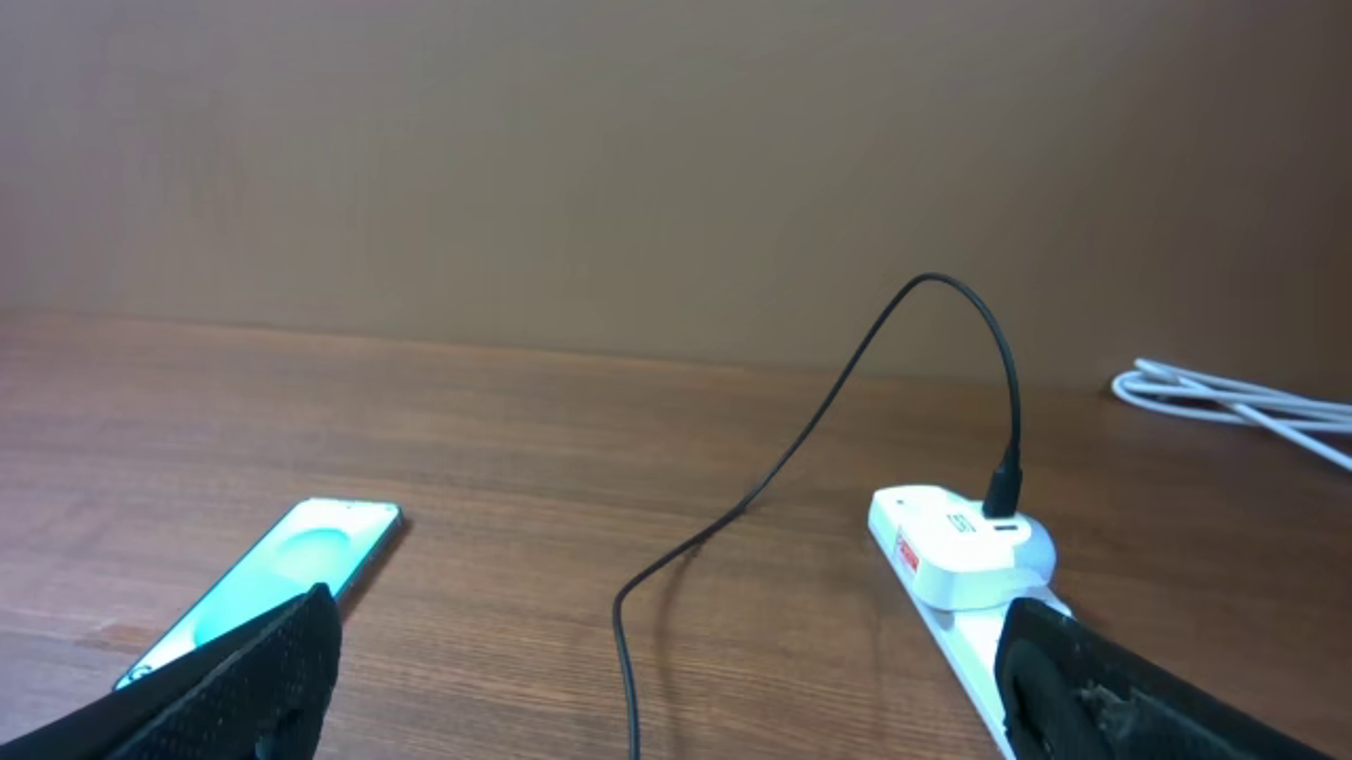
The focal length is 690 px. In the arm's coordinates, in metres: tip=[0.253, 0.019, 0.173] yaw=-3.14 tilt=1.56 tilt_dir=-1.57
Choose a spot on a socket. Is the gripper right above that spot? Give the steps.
Socket: at (962, 571)
Going straight down, the gripper lands: below the image
Error right in the image ≈ 0.135 m
Error up in the image ≈ 0.172 m
Image right, in the arm's axes = (cos(yaw), sin(yaw)) = (cos(-3.14), sin(-3.14)) = (-1.000, -0.002)
Image up, in the arm's axes = (-sin(yaw), cos(yaw)) = (0.002, -1.000)
Move = error right × image right + error up × image up = 0.135 × (-1.000, -0.002) + 0.172 × (0.002, -1.000) = (-0.135, -0.172) m
Goal = tip + move = (0.253, 0.019) + (-0.135, -0.172) = (0.118, -0.153) m
Distance to move = √((-0.135)² + (-0.172)²) = 0.219 m
Lined up (within 0.02 m)? 0.219 ≥ 0.02, so no
